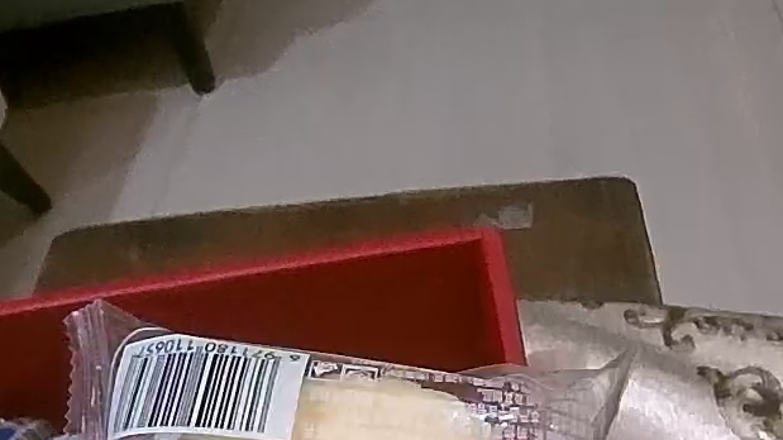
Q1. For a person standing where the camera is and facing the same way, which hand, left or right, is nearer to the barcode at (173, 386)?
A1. left

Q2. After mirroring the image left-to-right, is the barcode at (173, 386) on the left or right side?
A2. right

